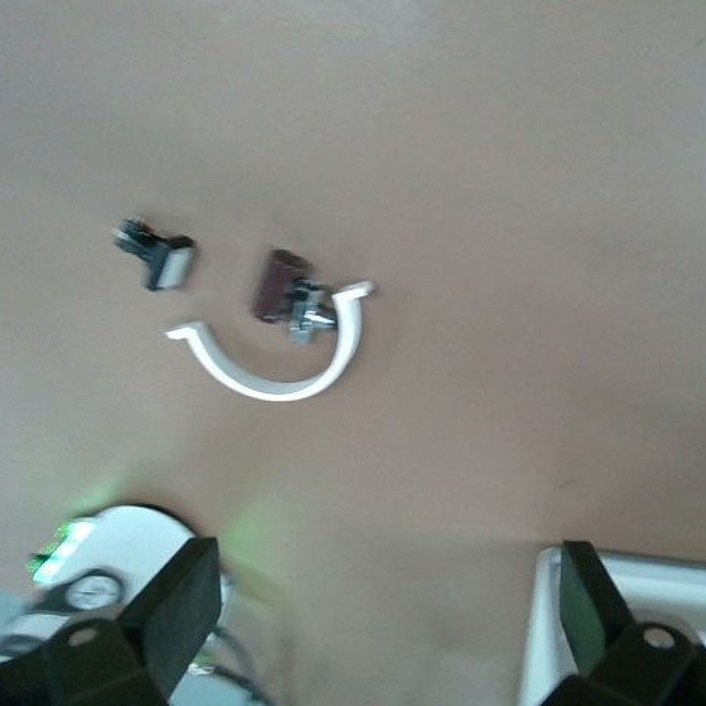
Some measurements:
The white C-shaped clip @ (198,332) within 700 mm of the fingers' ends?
yes
